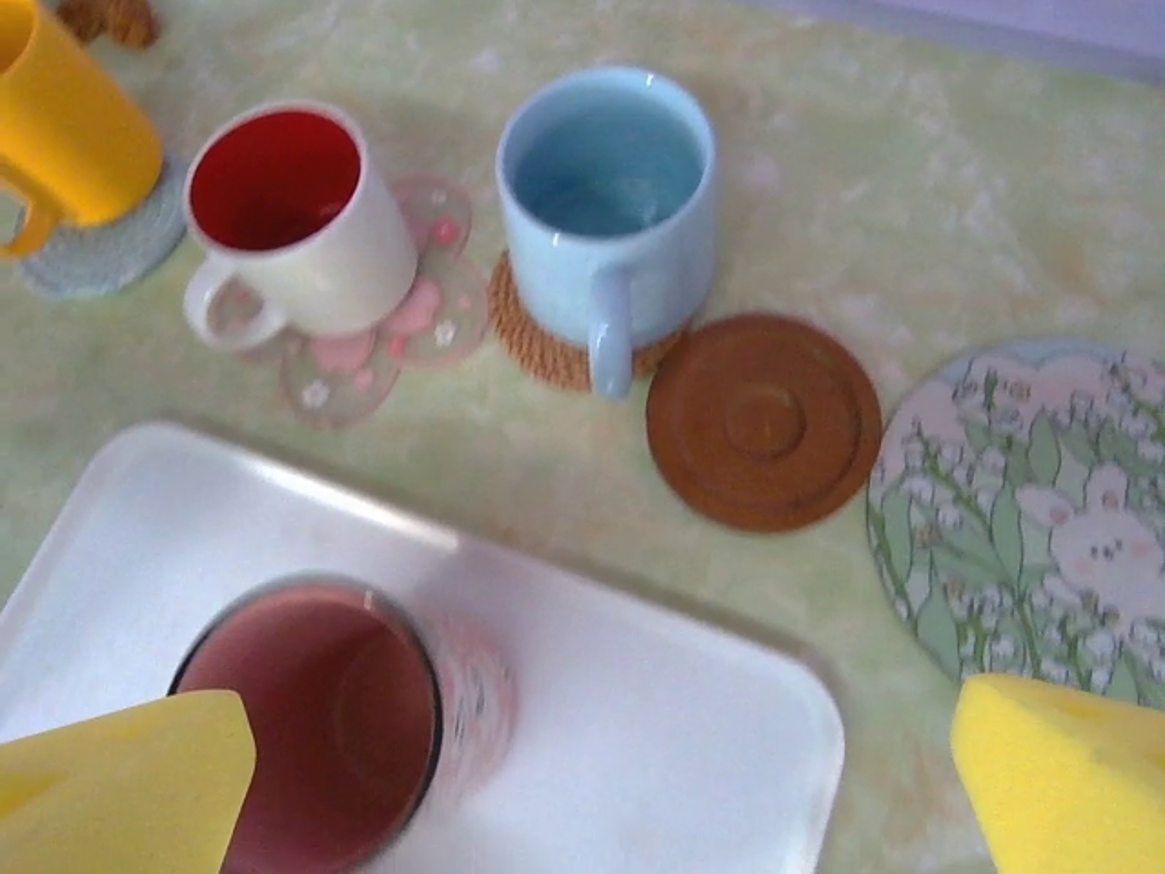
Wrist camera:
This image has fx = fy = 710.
(1) If the image were rotated 90 degrees counterclockwise, would the pale pink cup seen at (x=377, y=705) be below or above the light blue cup seen at (x=605, y=168)?
Solution: below
(2) Which side of the image centre is crowded by the pale pink cup seen at (x=377, y=705), left or right?
Solution: left
(3) If the photo were rotated 360 degrees, which side would the green floral coaster seen at (x=1016, y=492) end up on, right or left?
Solution: right
